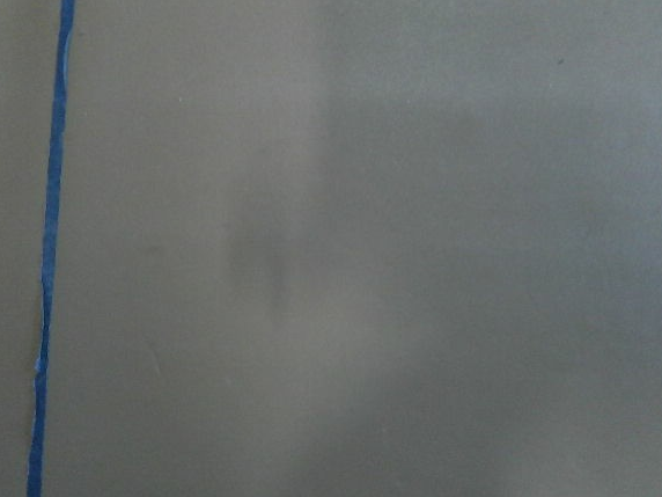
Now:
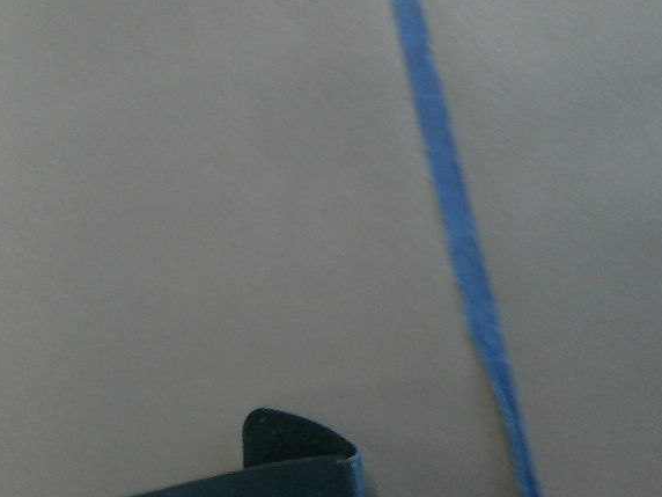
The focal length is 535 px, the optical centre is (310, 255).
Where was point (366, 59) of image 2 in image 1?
[30, 118]
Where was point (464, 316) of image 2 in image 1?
[40, 267]
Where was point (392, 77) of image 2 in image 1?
[40, 133]
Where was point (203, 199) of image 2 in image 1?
out of view
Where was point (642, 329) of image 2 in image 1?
[108, 292]
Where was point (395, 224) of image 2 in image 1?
[22, 212]
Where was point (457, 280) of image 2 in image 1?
[42, 249]
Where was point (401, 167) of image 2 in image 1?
[32, 183]
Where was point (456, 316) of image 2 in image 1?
[36, 266]
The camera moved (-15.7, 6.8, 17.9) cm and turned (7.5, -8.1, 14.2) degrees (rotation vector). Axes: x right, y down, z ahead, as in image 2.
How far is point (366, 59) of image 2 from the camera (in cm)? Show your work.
Same point in image 1: (30, 118)
Lens distortion: small
Corrected for the turn = (30, 118) rotated by (-7.5, 8.1, -14.2) degrees = (109, 254)
Parallax in x = 109 - 366 = -257 px
Pixels from centre = 109 - 310 = -201 px
Depth = (focal length * move right - pixels from centre * move ahead) / parallax = (535 * (-15.7) - (-201) * 17.9) / (-257) = (-8399.5 - (-3597.9)) / (-257) = -4801.6 / (-257) = 18.7 cm
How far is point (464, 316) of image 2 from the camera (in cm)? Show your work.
Same point in image 1: (40, 267)
Lens distortion: small
Corrected for the turn = (40, 267) rotated by (-7.5, 8.1, -14.2) degrees = (143, 389)
Parallax in x = 143 - 464 = -321 px
Pixels from centre = 143 - 310 = -167 px
Depth = (focal length * move right - pixels from centre * move ahead) / parallax = (535 * (-15.7) - (-167) * 17.9) / (-321) = (-8399.5 - (-2989.3)) / (-321) = -5410.2 / (-321) = 16.9 cm
